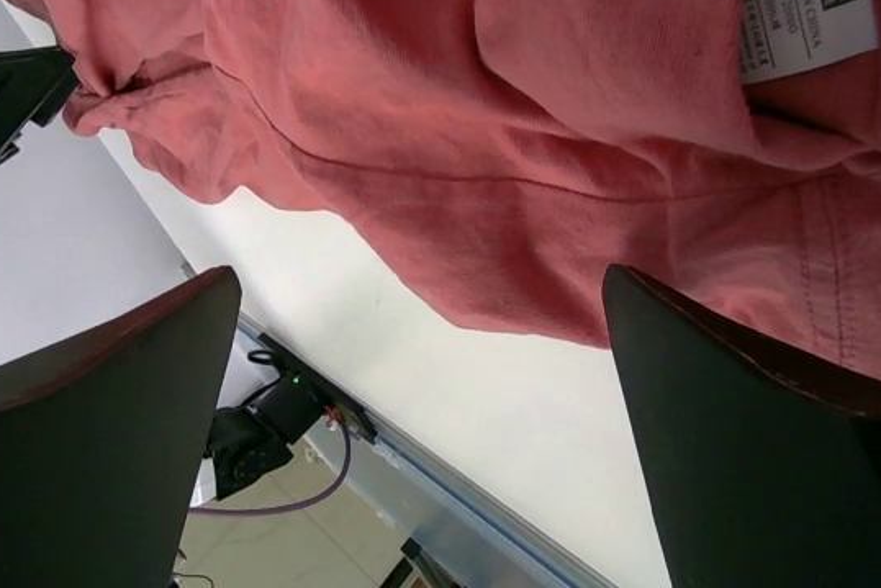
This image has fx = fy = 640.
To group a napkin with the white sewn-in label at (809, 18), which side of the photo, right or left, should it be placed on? right
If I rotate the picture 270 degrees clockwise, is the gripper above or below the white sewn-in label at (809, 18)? below
